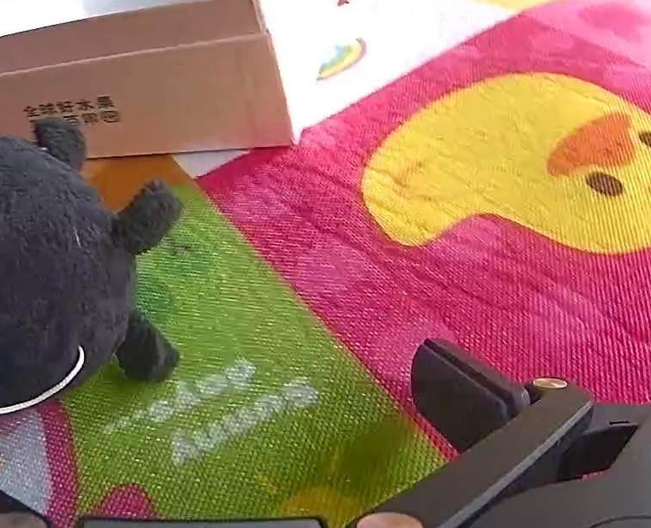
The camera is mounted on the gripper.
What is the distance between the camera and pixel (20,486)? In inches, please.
6.0 inches
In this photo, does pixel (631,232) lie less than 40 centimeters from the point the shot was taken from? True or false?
true
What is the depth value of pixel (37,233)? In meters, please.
0.146 meters
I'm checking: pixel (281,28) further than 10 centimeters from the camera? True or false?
true
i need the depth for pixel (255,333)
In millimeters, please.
188 millimeters
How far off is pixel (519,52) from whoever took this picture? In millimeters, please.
283 millimeters
